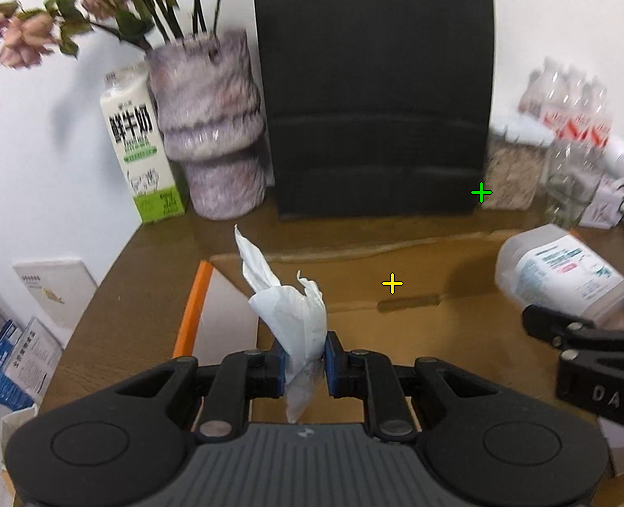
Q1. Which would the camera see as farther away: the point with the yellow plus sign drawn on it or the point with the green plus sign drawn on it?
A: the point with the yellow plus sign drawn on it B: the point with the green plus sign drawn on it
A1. B: the point with the green plus sign drawn on it

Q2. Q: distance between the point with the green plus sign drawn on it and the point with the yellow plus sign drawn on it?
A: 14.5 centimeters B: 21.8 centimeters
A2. B: 21.8 centimeters

